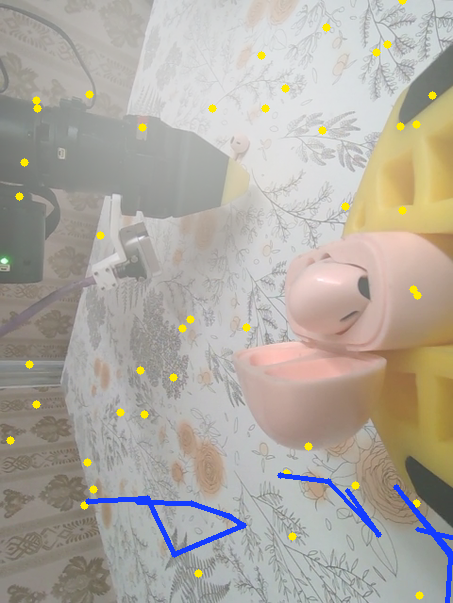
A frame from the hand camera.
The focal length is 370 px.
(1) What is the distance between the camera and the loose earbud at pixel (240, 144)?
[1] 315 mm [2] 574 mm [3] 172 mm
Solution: 1
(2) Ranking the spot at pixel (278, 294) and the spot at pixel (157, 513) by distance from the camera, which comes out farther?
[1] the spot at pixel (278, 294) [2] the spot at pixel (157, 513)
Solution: 2
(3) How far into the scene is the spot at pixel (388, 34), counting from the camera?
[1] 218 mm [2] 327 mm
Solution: 1
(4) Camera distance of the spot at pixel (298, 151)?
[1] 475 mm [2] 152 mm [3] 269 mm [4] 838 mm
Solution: 3
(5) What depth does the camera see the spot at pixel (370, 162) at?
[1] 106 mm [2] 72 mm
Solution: 2
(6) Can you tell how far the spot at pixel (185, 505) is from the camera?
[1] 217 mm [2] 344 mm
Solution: 2
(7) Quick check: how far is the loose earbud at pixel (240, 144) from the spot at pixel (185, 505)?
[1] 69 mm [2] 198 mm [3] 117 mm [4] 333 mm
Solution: 4
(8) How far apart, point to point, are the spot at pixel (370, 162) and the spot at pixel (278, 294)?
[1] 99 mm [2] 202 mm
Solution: 2
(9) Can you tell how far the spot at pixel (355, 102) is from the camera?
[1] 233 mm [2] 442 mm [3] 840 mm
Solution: 1
